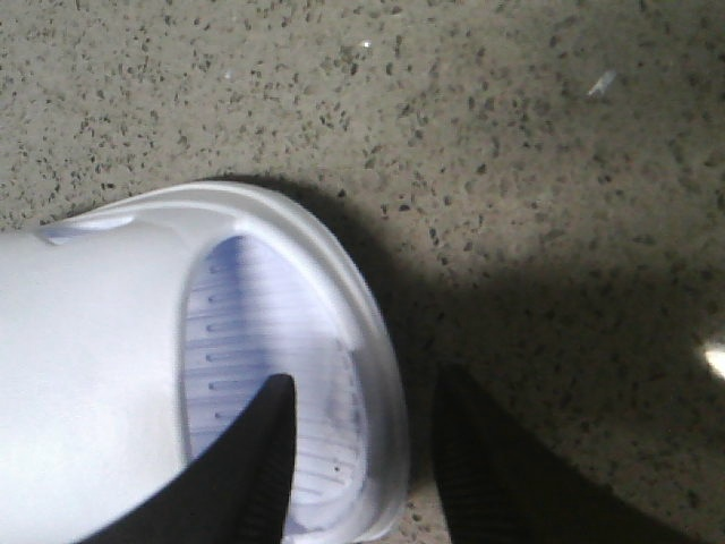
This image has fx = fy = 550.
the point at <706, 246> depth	11.9 cm
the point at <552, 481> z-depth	7.3 cm
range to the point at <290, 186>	16.3 cm
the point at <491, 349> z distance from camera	13.9 cm
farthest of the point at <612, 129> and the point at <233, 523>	the point at <612, 129>
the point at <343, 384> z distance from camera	13.0 cm
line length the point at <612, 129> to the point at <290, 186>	8.7 cm
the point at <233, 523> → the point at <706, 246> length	10.8 cm
